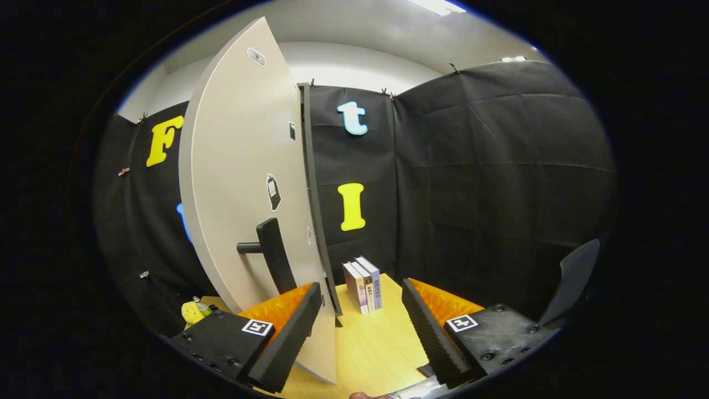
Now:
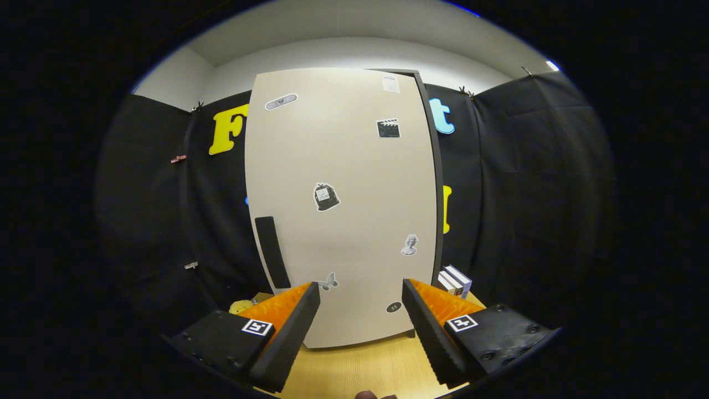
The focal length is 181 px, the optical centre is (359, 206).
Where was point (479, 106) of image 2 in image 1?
[398, 105]
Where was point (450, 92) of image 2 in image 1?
[369, 95]
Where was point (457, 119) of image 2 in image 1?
[373, 120]
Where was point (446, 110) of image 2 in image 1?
[361, 112]
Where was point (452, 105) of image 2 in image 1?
[370, 107]
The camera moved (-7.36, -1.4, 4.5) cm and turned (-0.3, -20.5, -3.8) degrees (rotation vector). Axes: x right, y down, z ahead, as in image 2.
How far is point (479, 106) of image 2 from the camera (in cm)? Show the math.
Match in image 1: (398, 105)
Lens distortion: too large to triangulate
Depth ~ 52.7 cm
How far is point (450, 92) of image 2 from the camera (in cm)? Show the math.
Match in image 1: (369, 95)
Lens distortion: too large to triangulate
Depth ~ 54.2 cm
